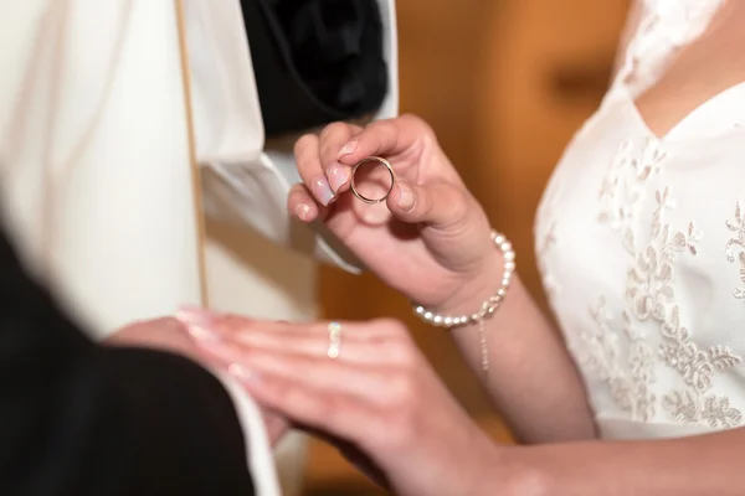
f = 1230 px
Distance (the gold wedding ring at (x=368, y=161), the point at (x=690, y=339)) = 6.7 inches
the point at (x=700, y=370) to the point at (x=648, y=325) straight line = 1.4 inches
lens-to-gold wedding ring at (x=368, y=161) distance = 23.0 inches
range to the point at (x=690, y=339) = 22.2 inches
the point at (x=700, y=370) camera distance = 22.2 inches
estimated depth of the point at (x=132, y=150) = 23.2 inches
